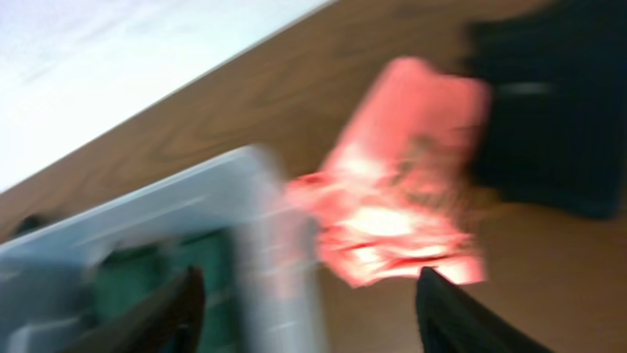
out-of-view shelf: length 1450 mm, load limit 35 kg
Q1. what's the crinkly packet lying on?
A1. a brown wooden-looking surface

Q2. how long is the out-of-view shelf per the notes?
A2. The shelf is 1450 mm long.

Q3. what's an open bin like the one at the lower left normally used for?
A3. It's normally used for holding or storing things.

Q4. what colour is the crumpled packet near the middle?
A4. It's a pinkish orange-red.

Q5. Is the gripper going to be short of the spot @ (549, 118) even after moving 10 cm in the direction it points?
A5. Yep.

